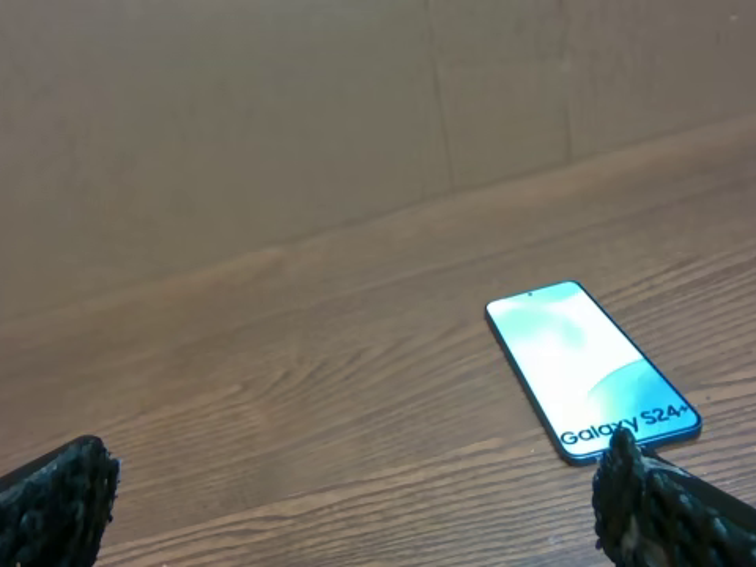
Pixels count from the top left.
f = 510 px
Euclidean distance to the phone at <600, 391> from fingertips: 25.2 cm.
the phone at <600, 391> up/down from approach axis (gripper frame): Down 11.7 cm.
